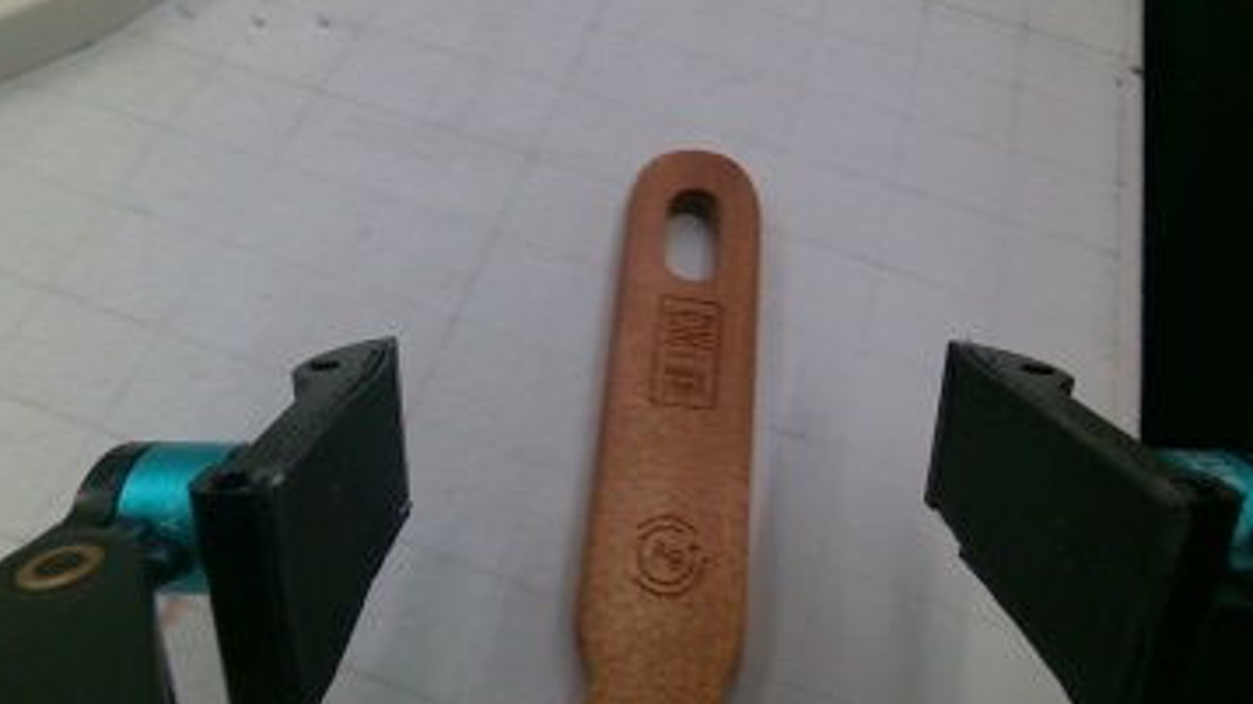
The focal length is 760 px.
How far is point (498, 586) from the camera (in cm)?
11.6
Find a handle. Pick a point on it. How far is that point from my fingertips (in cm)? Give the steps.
Where the fingertips would meet: at (664, 393), depth ≈ 11.2 cm
Handle: at (663, 572), depth ≈ 11.1 cm
Forward = object depth - fingertip depth = 11.1 - 11.2 = -0.1 cm
Right of the fingertips ≈ 0.0 cm
Down from the fingertips ≈ 2.6 cm
Total distance = √(forward² + right² + down²) = √((-0.1)² + 0.0² + 2.6²) = 2.6 cm
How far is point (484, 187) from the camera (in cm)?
14.8
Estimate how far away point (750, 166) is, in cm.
15.5
